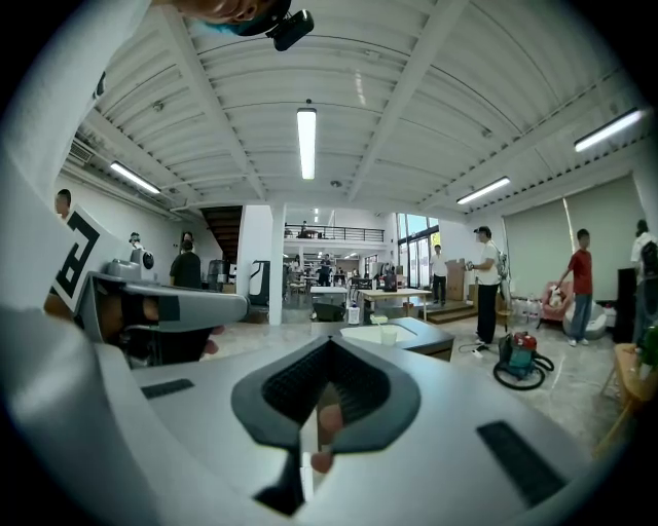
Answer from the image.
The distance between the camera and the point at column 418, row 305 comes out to 329 cm.
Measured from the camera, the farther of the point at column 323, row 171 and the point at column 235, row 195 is the point at column 235, row 195.
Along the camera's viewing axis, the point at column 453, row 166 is 187 cm out.
